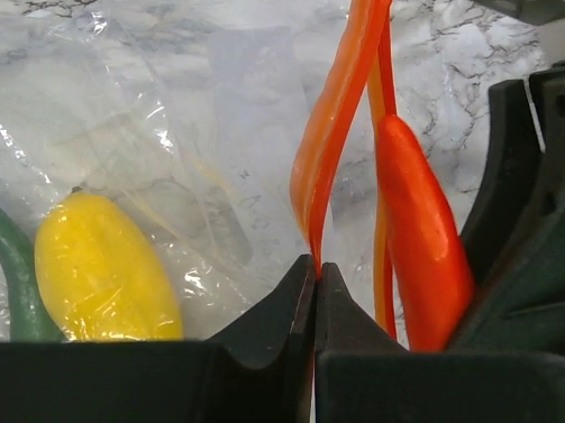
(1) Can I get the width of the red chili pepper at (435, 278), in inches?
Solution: 1.1
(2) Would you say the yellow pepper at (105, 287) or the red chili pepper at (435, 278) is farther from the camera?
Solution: yellow pepper
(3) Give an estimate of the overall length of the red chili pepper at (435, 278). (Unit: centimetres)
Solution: 9.0
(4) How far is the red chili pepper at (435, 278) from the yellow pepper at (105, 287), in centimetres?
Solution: 17.3
